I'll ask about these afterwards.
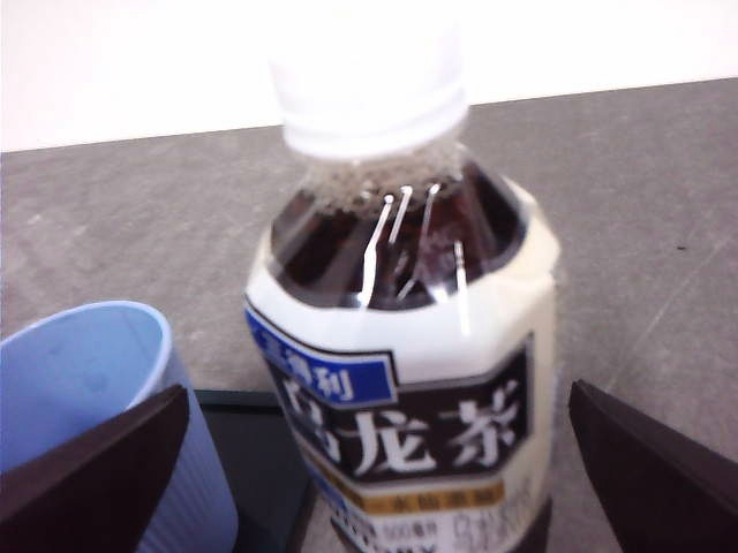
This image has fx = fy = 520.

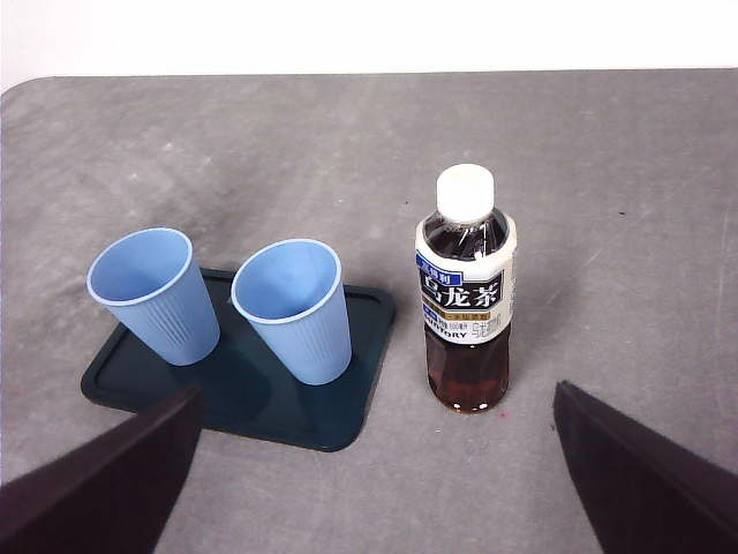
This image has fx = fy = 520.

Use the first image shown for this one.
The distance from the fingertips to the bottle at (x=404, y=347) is 2 inches.
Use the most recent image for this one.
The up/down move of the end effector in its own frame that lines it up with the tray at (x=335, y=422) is 7 inches down.
